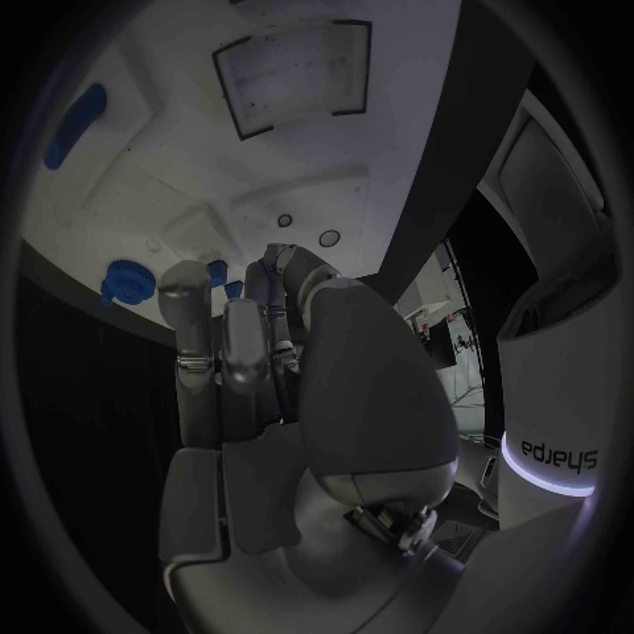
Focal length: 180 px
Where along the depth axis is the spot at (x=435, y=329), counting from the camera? 1453 mm, roughly.
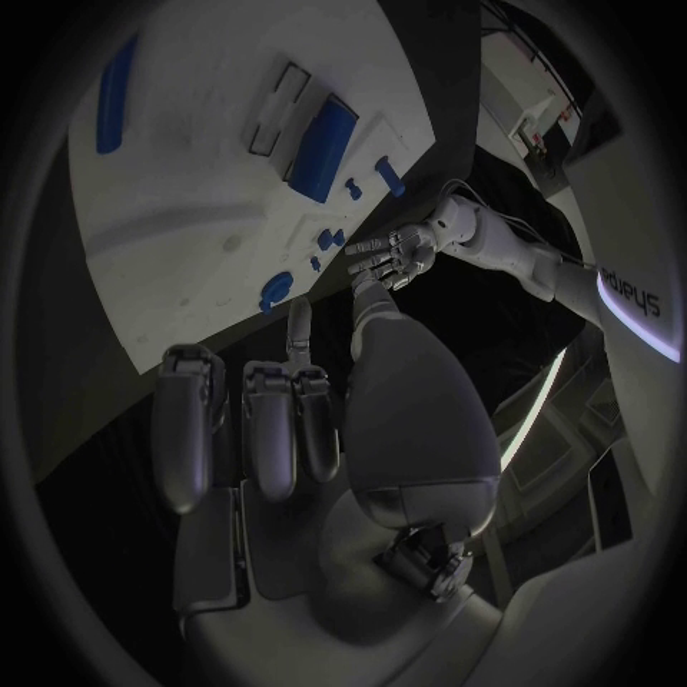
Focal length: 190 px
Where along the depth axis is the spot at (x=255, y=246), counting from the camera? 183 mm, roughly.
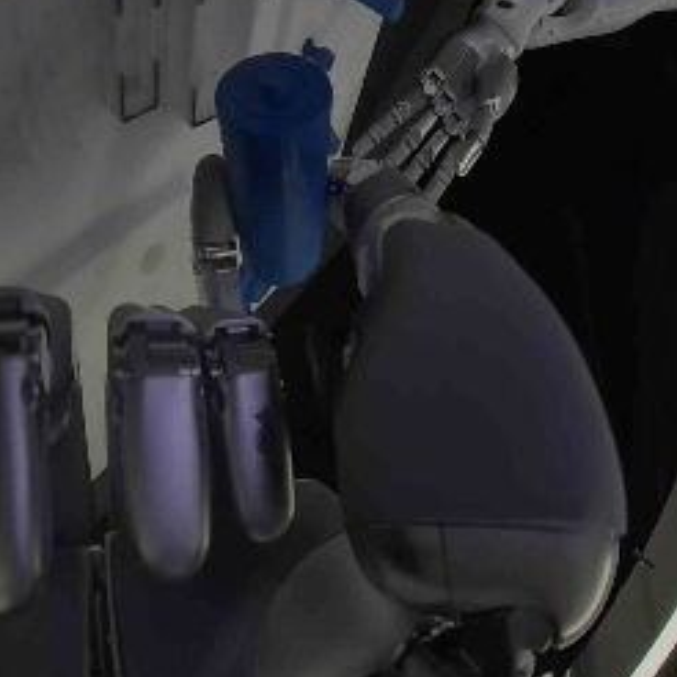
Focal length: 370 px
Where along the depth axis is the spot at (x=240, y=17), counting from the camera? 134 mm, roughly.
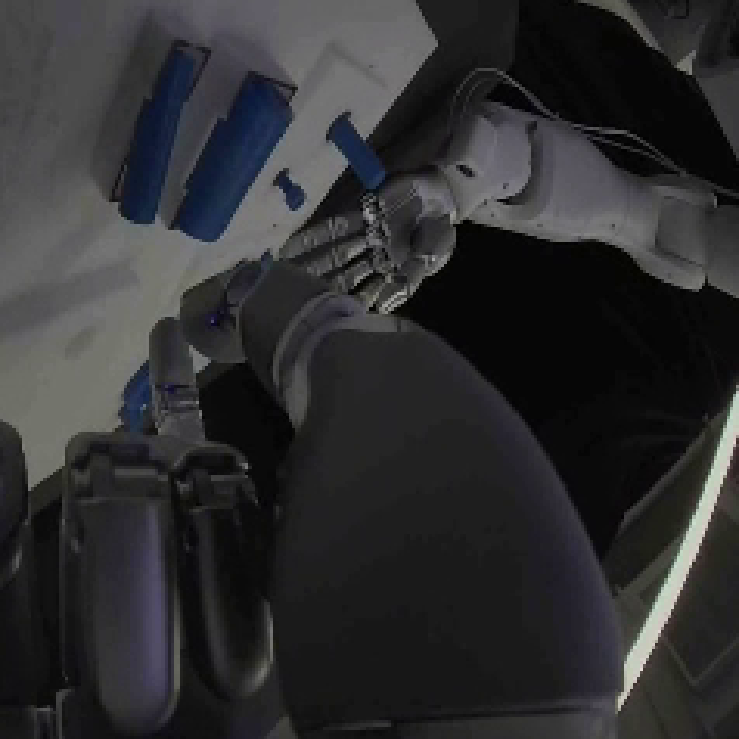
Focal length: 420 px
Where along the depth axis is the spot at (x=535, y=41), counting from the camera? 1142 mm, roughly.
